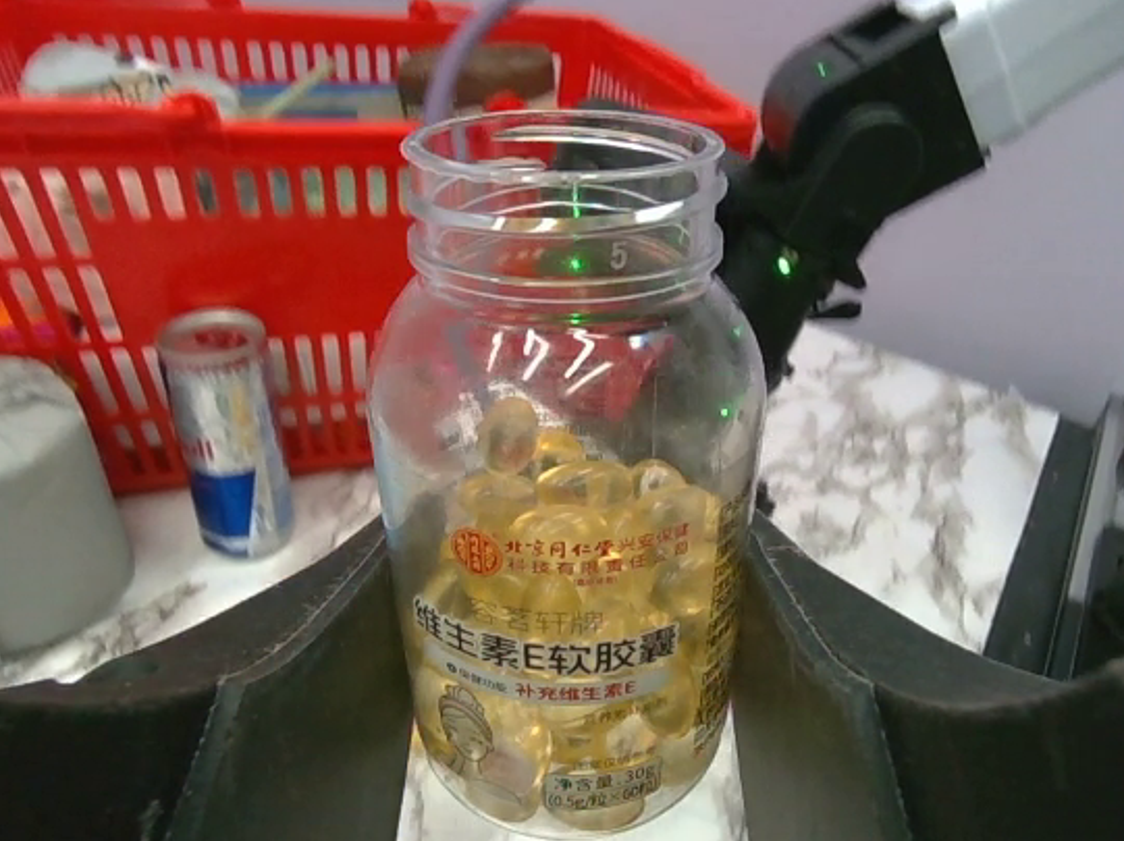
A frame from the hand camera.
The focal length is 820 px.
Please work out how wide the pill bottle at pixel (x=568, y=410) is. (Unit: inches) Answer in JSON.
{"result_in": 1.9}
Roughly how far is the orange container at pixel (x=96, y=221) from the pill bottle at pixel (x=568, y=410) in the actual scene? (Unit: inches) Answer in JSON.
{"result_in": 15.4}
How long is the pill bottle at pixel (x=568, y=410) from one end to the other? (Unit: inches) Answer in JSON.
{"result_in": 3.8}
